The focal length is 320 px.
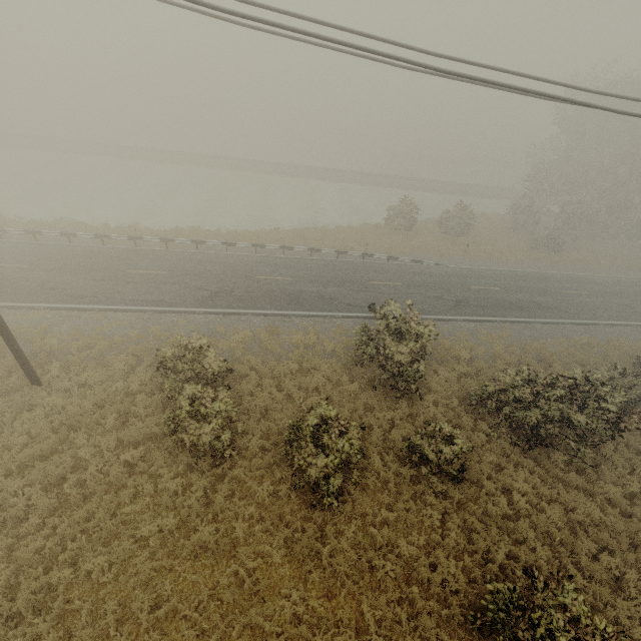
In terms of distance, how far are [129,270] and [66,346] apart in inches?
256

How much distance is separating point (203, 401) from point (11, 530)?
5.45 meters

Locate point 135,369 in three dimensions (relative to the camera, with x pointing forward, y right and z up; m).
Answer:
(13.39, -7.72, -2.03)

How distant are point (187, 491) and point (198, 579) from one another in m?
2.29

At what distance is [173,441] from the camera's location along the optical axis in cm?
1016

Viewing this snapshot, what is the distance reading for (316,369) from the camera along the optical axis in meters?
14.6

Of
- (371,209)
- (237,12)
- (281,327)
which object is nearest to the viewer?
(237,12)

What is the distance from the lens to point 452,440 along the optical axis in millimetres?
10133

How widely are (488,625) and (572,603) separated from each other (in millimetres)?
2117

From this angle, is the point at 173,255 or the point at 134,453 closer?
the point at 134,453

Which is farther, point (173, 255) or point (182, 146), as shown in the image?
point (182, 146)

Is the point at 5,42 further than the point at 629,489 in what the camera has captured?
Yes

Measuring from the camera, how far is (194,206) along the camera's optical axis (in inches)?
1268

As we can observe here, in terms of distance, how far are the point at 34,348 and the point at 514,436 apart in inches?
764

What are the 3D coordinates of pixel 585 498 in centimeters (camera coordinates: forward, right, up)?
(1080, 893, -599)

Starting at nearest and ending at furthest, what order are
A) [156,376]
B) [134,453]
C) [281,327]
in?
[134,453]
[156,376]
[281,327]

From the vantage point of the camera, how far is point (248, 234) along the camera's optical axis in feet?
85.1

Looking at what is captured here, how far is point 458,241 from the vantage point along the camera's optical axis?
99.3 feet

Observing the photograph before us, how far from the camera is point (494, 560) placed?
905 centimetres

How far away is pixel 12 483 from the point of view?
9016mm
